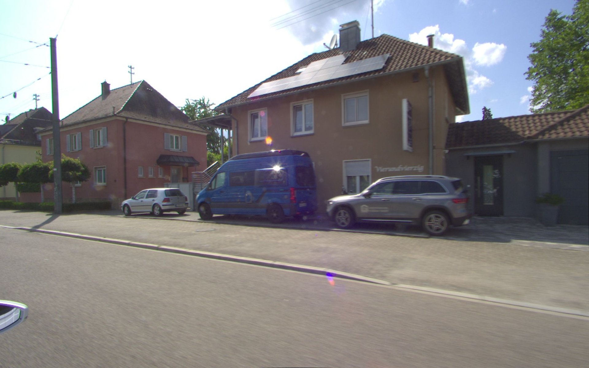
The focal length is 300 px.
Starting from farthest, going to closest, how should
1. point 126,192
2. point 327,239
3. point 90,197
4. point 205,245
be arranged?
point 90,197 → point 126,192 → point 327,239 → point 205,245

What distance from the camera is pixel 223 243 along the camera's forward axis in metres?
8.30

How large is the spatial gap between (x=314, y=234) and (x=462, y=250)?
161 inches

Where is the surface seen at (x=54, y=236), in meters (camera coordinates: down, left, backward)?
(1.54, 8.26, -10.35)

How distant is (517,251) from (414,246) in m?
2.17

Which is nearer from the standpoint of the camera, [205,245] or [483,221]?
[205,245]

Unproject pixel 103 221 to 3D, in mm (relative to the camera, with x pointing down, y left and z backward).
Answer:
(1419, 8853, -13914)

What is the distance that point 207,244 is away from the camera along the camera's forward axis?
8086 millimetres

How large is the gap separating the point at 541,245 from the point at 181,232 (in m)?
10.3

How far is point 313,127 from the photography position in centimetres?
1406

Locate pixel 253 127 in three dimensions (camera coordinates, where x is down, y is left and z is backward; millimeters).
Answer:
(-3266, 2233, -16439)

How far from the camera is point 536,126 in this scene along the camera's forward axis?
11.8 m

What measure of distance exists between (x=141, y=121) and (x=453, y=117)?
2238cm

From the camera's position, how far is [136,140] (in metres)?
23.8

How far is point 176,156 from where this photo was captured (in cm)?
2548

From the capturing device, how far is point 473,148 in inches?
465

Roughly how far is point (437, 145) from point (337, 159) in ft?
13.4

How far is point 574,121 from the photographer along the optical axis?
1053 centimetres

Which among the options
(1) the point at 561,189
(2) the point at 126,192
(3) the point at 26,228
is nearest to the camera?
(1) the point at 561,189

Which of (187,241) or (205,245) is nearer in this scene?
(205,245)

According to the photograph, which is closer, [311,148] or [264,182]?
[264,182]

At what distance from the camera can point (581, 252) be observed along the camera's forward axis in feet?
22.0

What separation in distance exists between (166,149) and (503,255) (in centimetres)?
2550
